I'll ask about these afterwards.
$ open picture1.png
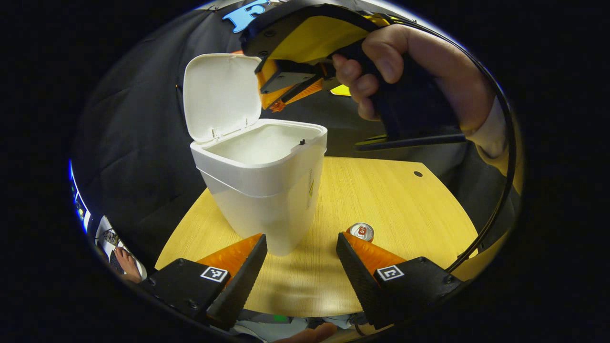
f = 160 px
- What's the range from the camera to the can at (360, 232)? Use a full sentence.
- The distance between the lens and the can at (360, 232) is 264mm.
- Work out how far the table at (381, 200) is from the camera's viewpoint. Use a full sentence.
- From the look of it, the table at (381, 200) is 464mm from the camera.
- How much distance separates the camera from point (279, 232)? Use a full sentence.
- The depth of point (279, 232) is 224mm.
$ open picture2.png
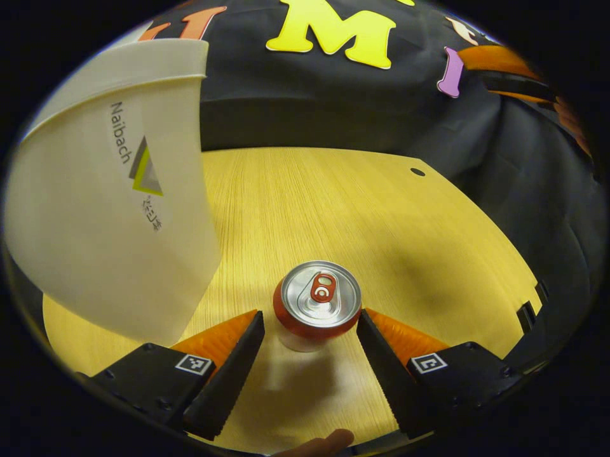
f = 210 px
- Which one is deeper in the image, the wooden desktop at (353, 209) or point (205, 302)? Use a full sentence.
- Between point (205, 302) and the wooden desktop at (353, 209), the one lying at greater depth is the wooden desktop at (353, 209).
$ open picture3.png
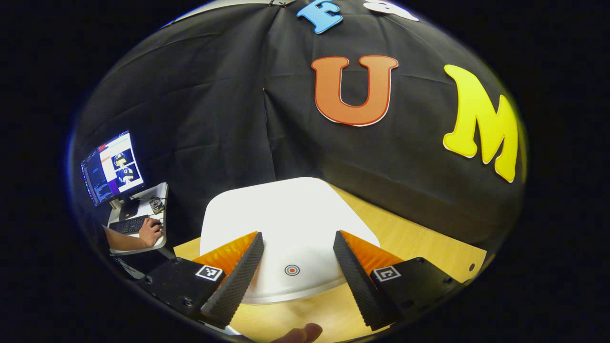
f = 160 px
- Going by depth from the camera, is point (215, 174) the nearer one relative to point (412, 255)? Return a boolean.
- False
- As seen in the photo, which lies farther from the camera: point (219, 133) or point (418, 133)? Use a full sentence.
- In terms of distance to the camera, between point (219, 133) and point (418, 133) the larger belongs to point (219, 133).
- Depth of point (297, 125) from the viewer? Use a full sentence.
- The distance between the lens and point (297, 125) is 597mm.
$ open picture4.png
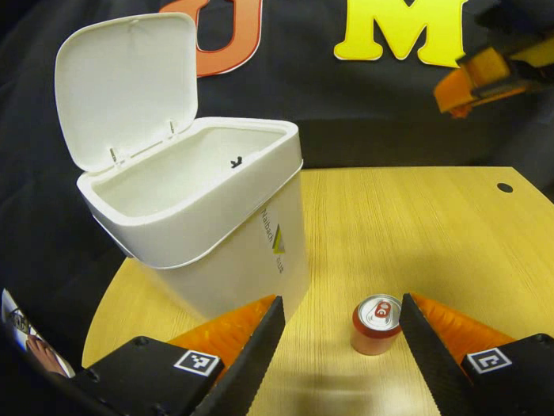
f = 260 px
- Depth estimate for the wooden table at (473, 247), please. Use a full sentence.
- The camera depth at the wooden table at (473, 247) is 356mm.
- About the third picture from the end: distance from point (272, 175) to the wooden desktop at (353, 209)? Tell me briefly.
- Straight-line distance, point (272, 175) to the wooden desktop at (353, 209): 190mm.
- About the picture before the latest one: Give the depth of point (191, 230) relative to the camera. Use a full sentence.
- The camera is separated from point (191, 230) by 774mm.
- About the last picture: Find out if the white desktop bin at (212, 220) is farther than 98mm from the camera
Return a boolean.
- True
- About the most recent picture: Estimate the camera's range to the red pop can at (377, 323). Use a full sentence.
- The red pop can at (377, 323) appears at a camera distance of 212mm.
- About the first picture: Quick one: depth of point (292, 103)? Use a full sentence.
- The estimated depth of point (292, 103) from the camera is 533mm.
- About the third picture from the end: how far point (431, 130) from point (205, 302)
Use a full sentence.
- As the crow flies, point (431, 130) to point (205, 302) is 784mm.
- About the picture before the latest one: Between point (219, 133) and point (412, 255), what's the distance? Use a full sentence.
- Going straight from point (219, 133) to point (412, 255) covers 924mm.
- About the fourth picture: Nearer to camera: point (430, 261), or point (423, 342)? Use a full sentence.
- Comparing how far point (430, 261) and point (423, 342) are from the camera, the nearer is point (423, 342).
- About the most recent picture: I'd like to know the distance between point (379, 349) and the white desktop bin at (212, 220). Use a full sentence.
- distance from point (379, 349) to the white desktop bin at (212, 220) is roughly 251mm
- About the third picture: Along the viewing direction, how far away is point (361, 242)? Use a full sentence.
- In camera coordinates, point (361, 242) has a depth of 121mm.
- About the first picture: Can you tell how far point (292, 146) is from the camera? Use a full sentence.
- In camera coordinates, point (292, 146) has a depth of 335mm.
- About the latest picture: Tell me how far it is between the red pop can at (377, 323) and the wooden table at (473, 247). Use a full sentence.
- The direct distance between the red pop can at (377, 323) and the wooden table at (473, 247) works out to 303mm.
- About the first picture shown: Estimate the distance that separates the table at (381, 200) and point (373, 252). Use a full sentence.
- Taking depth into account, the table at (381, 200) and point (373, 252) are 422mm apart.
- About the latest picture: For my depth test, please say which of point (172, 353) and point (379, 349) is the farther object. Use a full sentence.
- Between point (172, 353) and point (379, 349), the greater distance from the camera belongs to point (379, 349).
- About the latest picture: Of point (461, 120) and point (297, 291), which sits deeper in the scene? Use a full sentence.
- Between point (461, 120) and point (297, 291), the more distant from the lens is point (461, 120).
